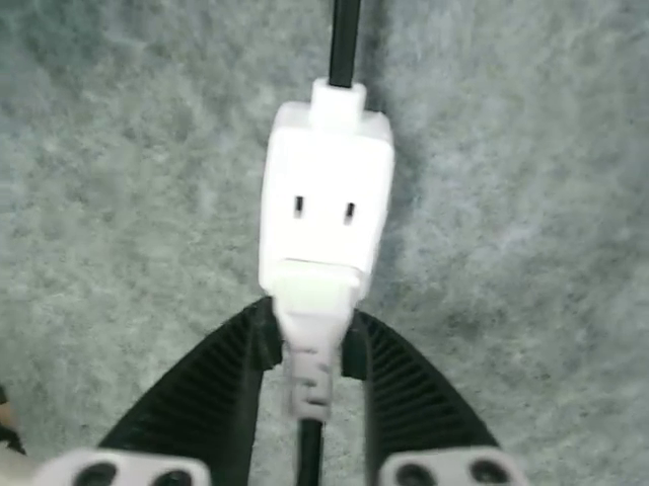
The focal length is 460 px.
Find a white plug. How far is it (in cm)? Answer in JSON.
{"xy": [330, 162], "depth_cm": 10.0}
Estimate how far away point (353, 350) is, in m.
0.11
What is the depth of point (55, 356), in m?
0.18
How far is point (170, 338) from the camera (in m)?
0.16
